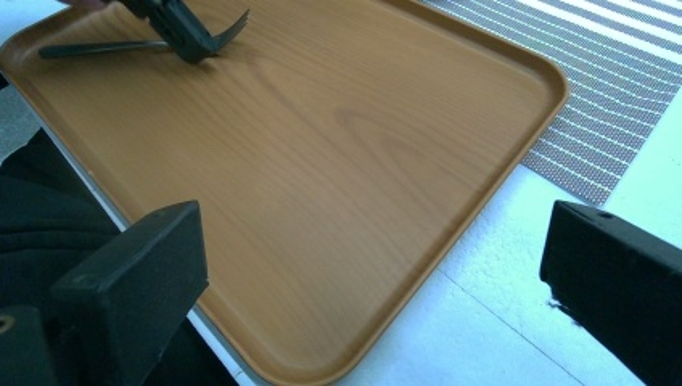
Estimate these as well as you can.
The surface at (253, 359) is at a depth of 16.0 cm.
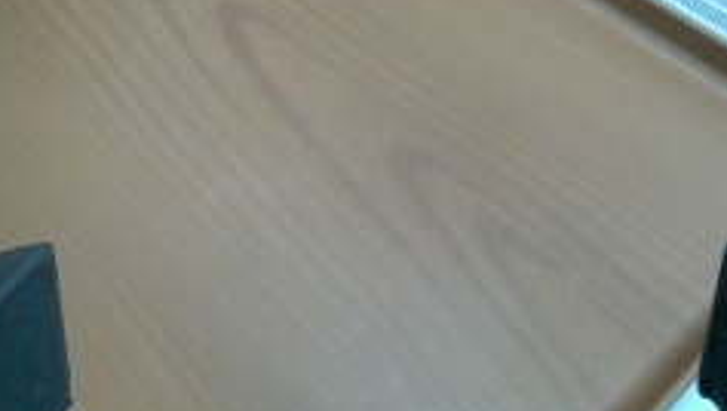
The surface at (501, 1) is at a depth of 28.0 cm.
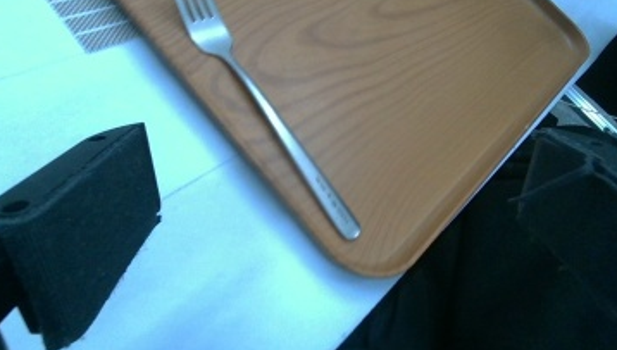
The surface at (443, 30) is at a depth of 31.1 cm.
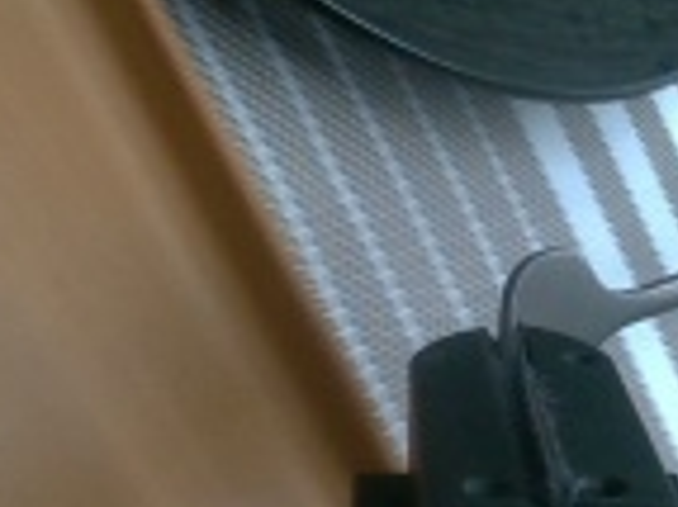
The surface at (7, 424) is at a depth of 14.0 cm.
